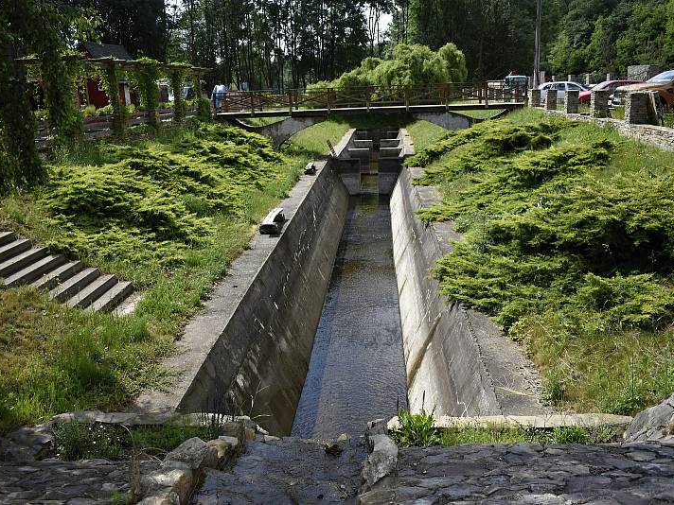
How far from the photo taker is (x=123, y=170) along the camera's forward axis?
58.4 feet

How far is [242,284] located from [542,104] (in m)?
23.7

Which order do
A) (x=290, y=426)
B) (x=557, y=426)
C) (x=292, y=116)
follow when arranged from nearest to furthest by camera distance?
(x=557, y=426) → (x=290, y=426) → (x=292, y=116)

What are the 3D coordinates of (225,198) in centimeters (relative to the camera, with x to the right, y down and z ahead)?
(-356, -174, 1931)

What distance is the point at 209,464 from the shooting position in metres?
5.85

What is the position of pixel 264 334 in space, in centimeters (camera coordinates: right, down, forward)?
(-143, 162, 1193)

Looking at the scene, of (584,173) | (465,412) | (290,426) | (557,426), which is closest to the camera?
(557,426)

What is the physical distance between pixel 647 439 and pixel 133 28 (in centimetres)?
5768

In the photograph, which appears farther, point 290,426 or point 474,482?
point 290,426

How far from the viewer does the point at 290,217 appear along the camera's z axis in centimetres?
1844

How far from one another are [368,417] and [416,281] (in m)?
4.97

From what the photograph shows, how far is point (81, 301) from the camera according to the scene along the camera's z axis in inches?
421

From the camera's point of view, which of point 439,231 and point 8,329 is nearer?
point 8,329

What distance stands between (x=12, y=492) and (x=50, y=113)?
5442 mm

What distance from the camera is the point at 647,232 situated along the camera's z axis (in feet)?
31.9

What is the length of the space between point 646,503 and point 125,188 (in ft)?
48.9

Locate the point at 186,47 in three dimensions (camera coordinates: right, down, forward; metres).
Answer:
(-16.75, -22.73, 66.94)

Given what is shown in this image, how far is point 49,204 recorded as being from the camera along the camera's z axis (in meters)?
14.1

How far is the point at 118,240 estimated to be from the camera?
13742 mm

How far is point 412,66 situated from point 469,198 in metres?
27.6

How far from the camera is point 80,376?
7.99 metres

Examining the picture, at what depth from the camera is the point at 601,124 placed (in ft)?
67.4

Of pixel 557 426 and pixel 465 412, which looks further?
pixel 465 412
